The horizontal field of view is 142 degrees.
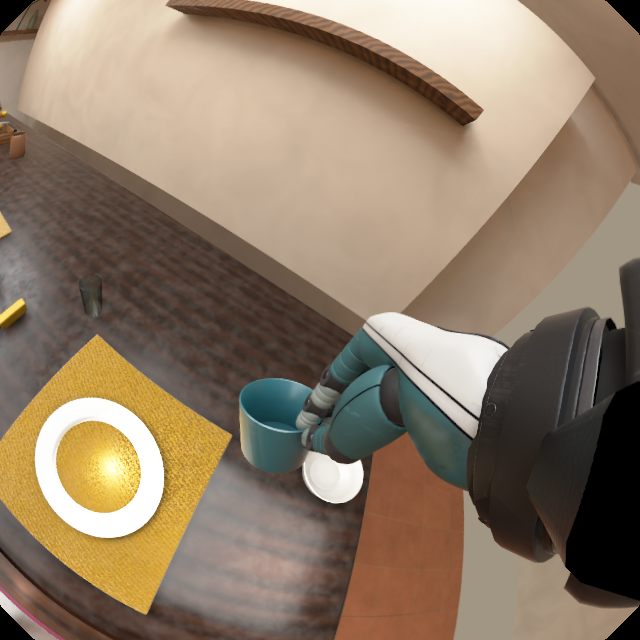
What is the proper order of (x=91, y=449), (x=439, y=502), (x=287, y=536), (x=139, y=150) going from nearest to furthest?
(x=91, y=449) → (x=287, y=536) → (x=139, y=150) → (x=439, y=502)

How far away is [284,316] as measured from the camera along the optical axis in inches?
37.27

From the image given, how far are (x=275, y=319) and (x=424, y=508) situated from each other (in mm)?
2057

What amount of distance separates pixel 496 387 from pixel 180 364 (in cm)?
69.4

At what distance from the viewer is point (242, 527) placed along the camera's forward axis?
414mm

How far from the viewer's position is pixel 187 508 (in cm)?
37.7

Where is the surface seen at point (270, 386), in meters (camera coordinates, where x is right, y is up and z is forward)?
(-0.044, -0.059, 0.223)

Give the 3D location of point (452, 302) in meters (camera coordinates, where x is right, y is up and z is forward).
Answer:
(0.808, 0.107, 1.432)

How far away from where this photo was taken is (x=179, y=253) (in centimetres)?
85.6

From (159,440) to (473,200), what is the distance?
3.938 ft

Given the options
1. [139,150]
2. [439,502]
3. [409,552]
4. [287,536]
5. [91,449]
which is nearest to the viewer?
[91,449]

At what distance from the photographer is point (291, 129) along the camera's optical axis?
0.78 metres

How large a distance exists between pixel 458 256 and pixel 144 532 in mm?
1664

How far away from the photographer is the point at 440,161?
72.8 centimetres

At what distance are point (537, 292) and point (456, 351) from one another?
1778mm

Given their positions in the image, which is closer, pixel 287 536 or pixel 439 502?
pixel 287 536

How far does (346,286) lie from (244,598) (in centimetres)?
111.9

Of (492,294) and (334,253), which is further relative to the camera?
(492,294)

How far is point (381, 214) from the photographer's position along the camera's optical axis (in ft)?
2.95

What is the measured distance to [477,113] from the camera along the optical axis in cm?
49.2

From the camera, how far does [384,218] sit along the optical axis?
904mm

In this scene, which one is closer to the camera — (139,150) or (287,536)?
(287,536)

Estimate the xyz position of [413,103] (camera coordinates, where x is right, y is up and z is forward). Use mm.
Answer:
(323, 748, 630)
